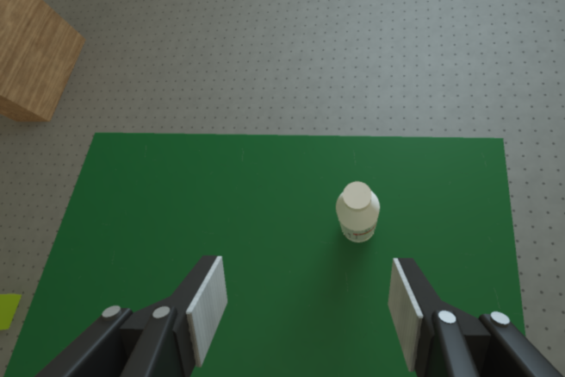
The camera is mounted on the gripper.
Along the tool axis, the bottle seen at (x=357, y=214) sits beyond the tool tip by 7.5 in.
In the pointing direction, the distance still to close between the jaws and the spot at pixel (x=426, y=174) is 13.5 in.
For the fingers to line up with the bottle seen at (x=357, y=214), the hand should shift 1.9 in right.
To center on the spot at pixel (x=426, y=174), the arm must translate right.
